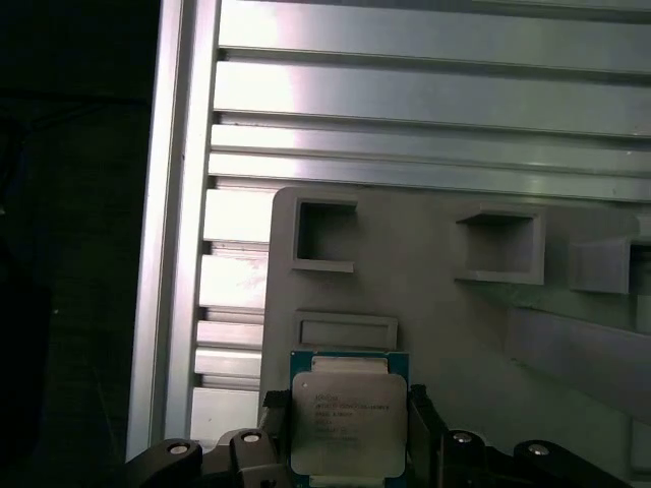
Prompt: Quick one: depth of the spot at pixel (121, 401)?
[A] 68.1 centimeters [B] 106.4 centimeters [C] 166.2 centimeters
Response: [B] 106.4 centimeters

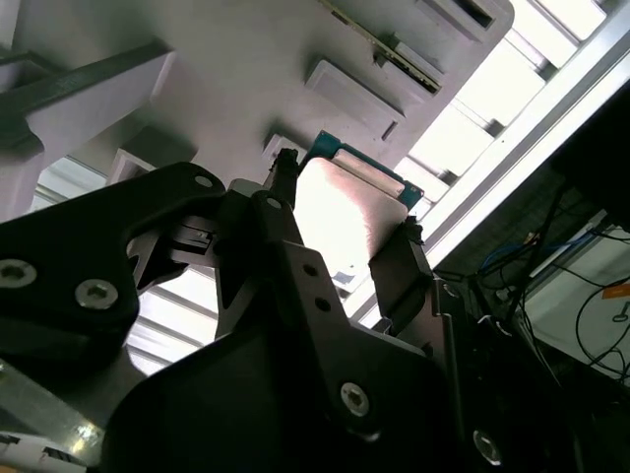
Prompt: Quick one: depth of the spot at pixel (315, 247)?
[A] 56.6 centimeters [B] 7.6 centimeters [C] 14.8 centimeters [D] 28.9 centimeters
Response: [C] 14.8 centimeters

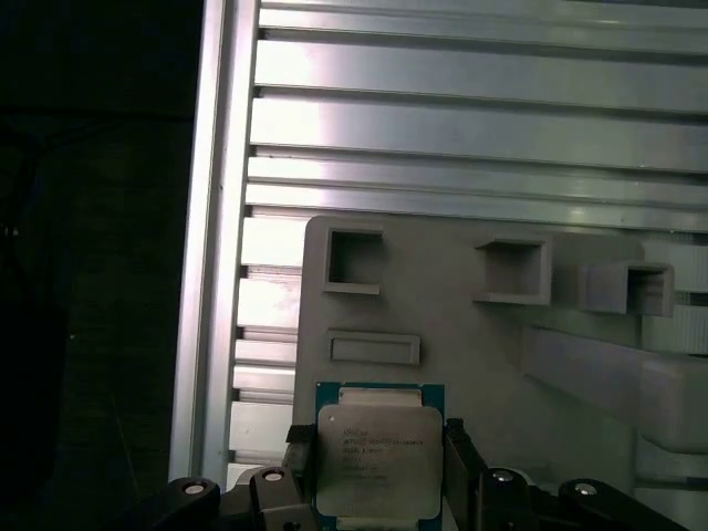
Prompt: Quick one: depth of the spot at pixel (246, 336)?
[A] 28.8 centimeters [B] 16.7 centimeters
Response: [A] 28.8 centimeters

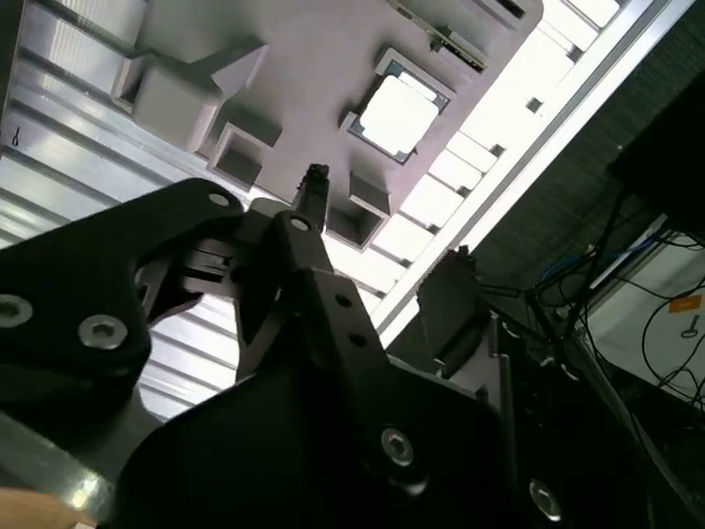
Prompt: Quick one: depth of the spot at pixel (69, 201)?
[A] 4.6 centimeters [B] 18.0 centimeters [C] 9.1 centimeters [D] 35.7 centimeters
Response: [D] 35.7 centimeters

